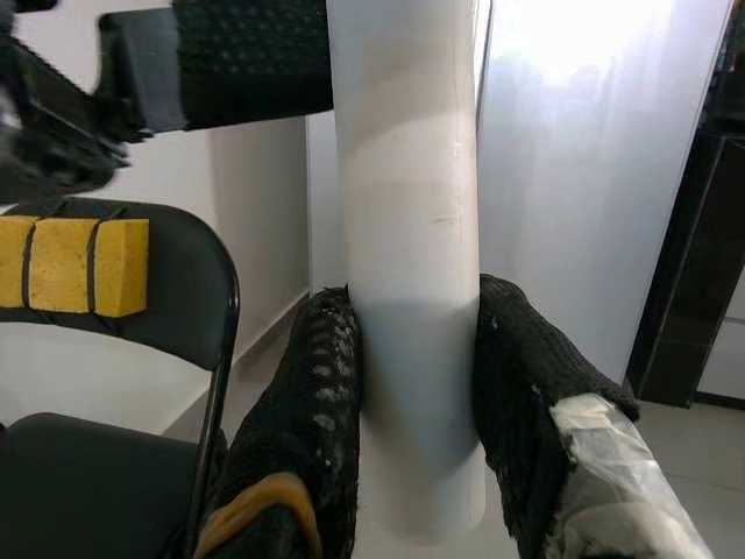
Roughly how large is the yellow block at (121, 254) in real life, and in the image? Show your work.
True size ≈ 11.9 cm
Endpoints: (121, 220), (121, 316)
Size in pixels = 316 - 220 = 96 px
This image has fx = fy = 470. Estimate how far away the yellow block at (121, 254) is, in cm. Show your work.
Depth = focal length × true size / size in pixels = 470 × 11.9 / 96 = 58.3 cm
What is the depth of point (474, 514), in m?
0.092
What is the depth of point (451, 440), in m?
0.085
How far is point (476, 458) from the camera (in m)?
0.089
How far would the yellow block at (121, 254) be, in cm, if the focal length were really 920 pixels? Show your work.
Depth = focal length × true size / size in pixels = 920 × 11.9 / 96 = 114.0 cm
